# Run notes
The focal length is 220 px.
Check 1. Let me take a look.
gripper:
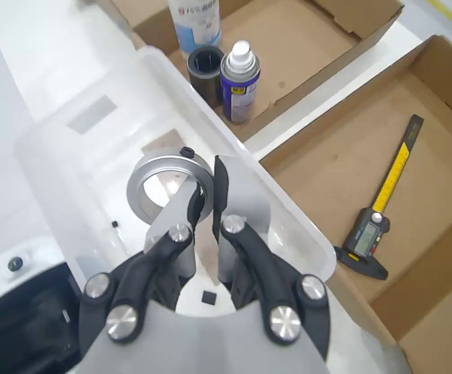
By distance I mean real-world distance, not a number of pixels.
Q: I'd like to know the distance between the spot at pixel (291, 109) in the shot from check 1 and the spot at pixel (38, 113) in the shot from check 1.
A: 413 millimeters
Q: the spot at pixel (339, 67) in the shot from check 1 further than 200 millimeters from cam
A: Yes
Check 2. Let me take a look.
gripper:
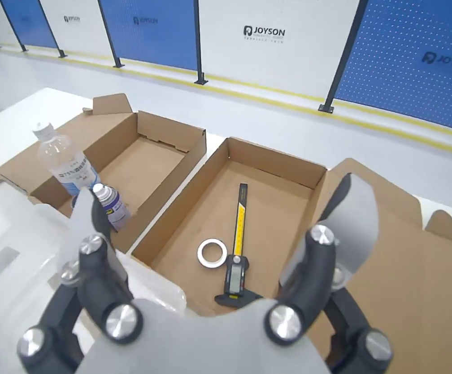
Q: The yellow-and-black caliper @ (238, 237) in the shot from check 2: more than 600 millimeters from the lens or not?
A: No
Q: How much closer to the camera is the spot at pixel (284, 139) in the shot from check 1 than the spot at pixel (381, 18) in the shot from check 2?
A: 1253 millimeters
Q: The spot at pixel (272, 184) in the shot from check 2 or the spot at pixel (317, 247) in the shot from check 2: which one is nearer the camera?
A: The spot at pixel (317, 247) in the shot from check 2
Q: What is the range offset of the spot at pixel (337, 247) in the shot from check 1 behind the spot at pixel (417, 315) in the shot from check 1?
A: 64 millimeters
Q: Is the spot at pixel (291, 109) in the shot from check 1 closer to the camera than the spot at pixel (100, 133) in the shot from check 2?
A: Yes
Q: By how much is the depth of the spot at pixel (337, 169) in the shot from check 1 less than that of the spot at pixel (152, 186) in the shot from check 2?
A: 168 millimeters
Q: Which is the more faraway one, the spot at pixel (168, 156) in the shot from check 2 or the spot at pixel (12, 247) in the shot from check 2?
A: The spot at pixel (168, 156) in the shot from check 2
